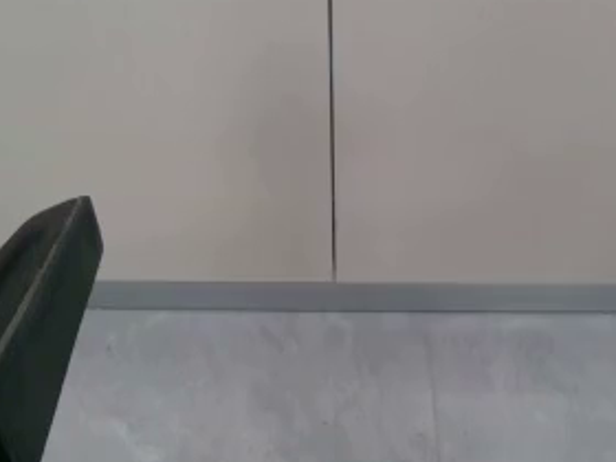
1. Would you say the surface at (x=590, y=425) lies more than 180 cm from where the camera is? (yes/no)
no
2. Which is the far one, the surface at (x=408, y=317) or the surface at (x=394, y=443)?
the surface at (x=408, y=317)
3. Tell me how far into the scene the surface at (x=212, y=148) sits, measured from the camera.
75.5 cm
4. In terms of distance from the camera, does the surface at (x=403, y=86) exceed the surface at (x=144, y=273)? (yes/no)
no
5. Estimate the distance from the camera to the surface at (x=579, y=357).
91.5 cm
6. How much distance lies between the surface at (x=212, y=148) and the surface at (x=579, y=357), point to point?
54.4 cm
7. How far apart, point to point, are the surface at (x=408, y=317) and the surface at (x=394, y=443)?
19.4 cm
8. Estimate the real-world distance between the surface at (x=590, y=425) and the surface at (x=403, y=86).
47.3 cm
